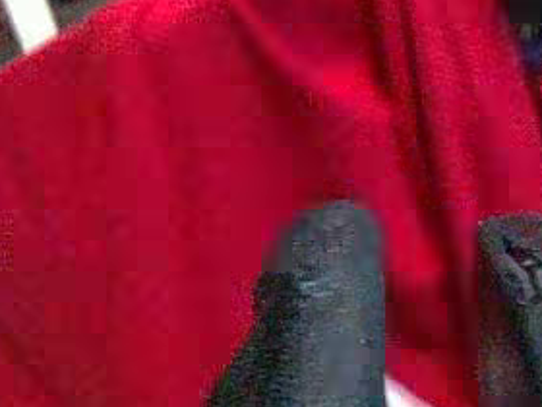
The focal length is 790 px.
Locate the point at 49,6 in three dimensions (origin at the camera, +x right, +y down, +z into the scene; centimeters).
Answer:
(-34.1, -30.7, 125.9)

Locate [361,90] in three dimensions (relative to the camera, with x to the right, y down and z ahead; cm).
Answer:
(2.0, -2.5, 17.2)

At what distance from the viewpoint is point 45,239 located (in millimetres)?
234

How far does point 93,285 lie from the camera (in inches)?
9.04

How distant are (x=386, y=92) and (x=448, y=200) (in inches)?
1.13

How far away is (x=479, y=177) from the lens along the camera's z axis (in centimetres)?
15.6

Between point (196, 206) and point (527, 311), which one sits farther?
point (196, 206)

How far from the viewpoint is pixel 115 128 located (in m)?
0.20

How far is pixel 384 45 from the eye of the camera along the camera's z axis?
0.17 meters

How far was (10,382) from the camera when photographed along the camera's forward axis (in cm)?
28.4

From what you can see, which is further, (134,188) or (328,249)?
(134,188)

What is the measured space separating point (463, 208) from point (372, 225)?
7.4cm

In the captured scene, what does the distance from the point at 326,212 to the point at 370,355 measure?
0.90 inches

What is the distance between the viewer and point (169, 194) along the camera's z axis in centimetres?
20.1

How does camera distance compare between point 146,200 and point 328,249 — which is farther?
point 146,200

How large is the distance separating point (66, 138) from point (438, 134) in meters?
0.11

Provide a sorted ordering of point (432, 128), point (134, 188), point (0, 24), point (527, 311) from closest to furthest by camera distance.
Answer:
1. point (527, 311)
2. point (432, 128)
3. point (134, 188)
4. point (0, 24)

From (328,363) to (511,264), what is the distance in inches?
0.89

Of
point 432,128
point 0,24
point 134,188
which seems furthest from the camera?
point 0,24

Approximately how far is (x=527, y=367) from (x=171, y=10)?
0.14 metres

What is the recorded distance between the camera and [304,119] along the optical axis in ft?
0.59

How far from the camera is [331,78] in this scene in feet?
0.57

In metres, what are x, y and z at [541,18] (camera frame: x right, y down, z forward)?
(0.055, -0.038, 0.155)
